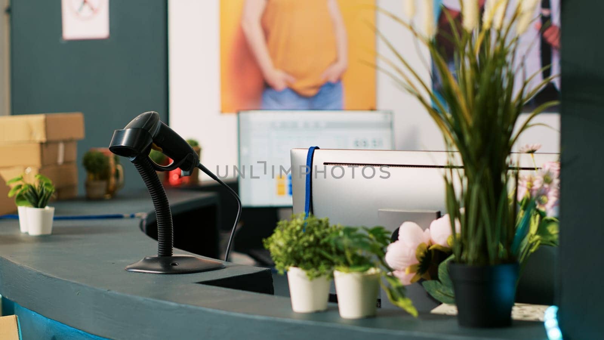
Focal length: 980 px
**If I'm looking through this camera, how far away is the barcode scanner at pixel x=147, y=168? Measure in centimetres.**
The distance between the lens and the barcode scanner at pixel x=147, y=168 is 167.3cm.

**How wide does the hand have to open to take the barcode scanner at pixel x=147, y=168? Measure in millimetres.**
To grasp the barcode scanner at pixel x=147, y=168, the gripper must open about 119mm.

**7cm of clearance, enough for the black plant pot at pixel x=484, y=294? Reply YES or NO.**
NO.

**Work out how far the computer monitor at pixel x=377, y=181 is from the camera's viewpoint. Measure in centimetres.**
Relative to the camera, the computer monitor at pixel x=377, y=181 sits at a depth of 162.7cm.

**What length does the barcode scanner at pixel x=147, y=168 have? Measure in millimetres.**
Along its longest axis, the barcode scanner at pixel x=147, y=168 measures 283mm.

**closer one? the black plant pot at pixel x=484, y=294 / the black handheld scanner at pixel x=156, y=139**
In this photo, of the black plant pot at pixel x=484, y=294 and the black handheld scanner at pixel x=156, y=139, the one closer to the camera is the black plant pot.

